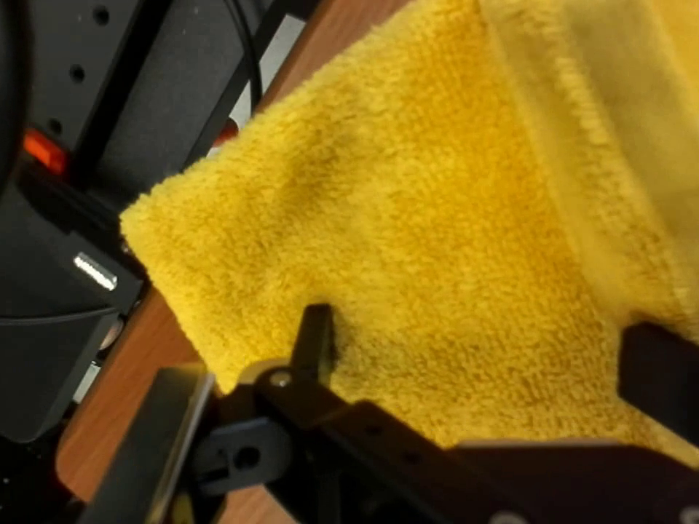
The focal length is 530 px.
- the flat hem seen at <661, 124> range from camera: 11.9 centimetres
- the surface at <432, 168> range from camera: 14.2 centimetres
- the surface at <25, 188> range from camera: 21.2 centimetres
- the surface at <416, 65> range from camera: 13.4 centimetres
